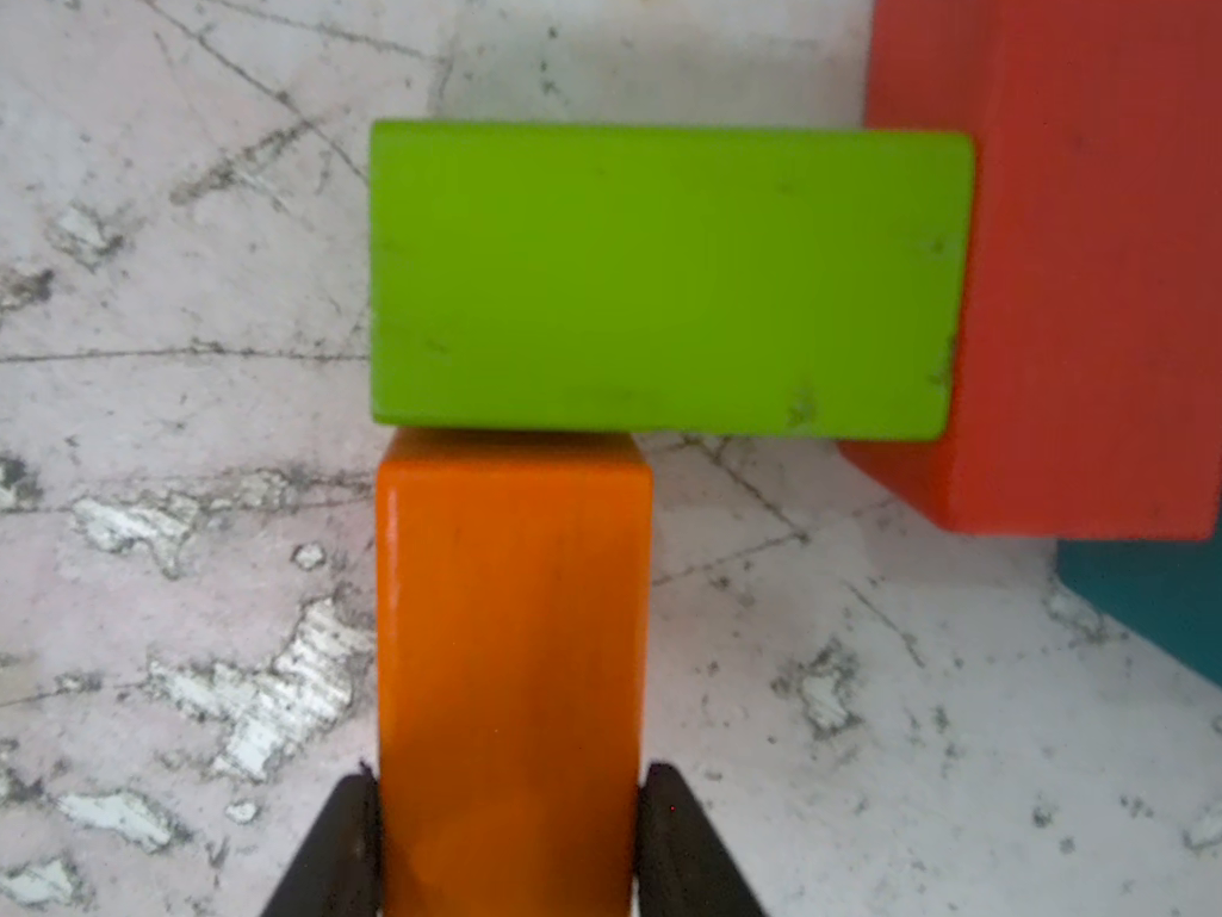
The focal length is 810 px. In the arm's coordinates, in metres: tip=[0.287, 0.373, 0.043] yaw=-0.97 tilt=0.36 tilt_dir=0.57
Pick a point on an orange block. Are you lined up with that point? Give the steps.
Orange block: at (510, 651)
Going straight down, the gripper lands at: (502, 823)
Error right in the image ≈ 0.000 m
Error up in the image ≈ 0.022 m
Image right, in the arm's axes = (cos(yaw), sin(yaw)) = (cos(-0.97), sin(-0.97)) = (0.565, -0.825)
Image up, in the arm's axes = (-sin(yaw), cos(yaw)) = (0.825, 0.565)
Move = error right · image right + error up · image up = 0.000 · (0.565, -0.825) + 0.022 · (0.825, 0.565) = (0.018, 0.012) m
New position = tip + move = (0.287, 0.373) + (0.018, 0.012) = (0.305, 0.385) m
Length of the move = √(0.018² + 0.012²) = 0.022 m
Lined up (within 0.02 m)? 0.022 ≥ 0.02, so no
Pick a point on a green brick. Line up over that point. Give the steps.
Green brick: at (665, 282)
Going straight down, the gripper lands at: (502, 823)
Error right in the image ≈ 0.015 m
Error up in the image ≈ 0.060 m
Image right, in the arm's axes = (cos(yaw), sin(yaw)) = (cos(-0.97), sin(-0.97)) = (0.565, -0.825)
Image up, in the arm's axes = (-sin(yaw), cos(yaw)) = (0.825, 0.565)
Move = error right · image right + error up · image up = 0.015 · (0.565, -0.825) + 0.060 · (0.825, 0.565) = (0.058, 0.022) m
New position = tip + move = (0.287, 0.373) + (0.058, 0.022) = (0.345, 0.395) m
Length of the move = √(0.058² + 0.022²) = 0.062 m
Lined up to begin with (within 0.02 m)? 0.062 ≥ 0.02, so no
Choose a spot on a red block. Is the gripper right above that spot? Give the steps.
Red block: at (1085, 218)
Going straight down, the gripper lands at: (502, 823)
Error right in the image ≈ 0.057 m
Error up in the image ≈ 0.065 m
Image right, in the arm's axes = (cos(yaw), sin(yaw)) = (cos(-0.97), sin(-0.97)) = (0.565, -0.825)
Image up, in the arm's axes = (-sin(yaw), cos(yaw)) = (0.825, 0.565)
Move = error right · image right + error up · image up = 0.057 · (0.565, -0.825) + 0.065 · (0.825, 0.565) = (0.086, -0.010) m
New position = tip + move = (0.287, 0.373) + (0.086, -0.010) = (0.373, 0.363) m
Length of the move = √(0.086² + (-0.010)²) = 0.087 m
Lined up (within 0.02 m)? 0.087 ≥ 0.02, so no
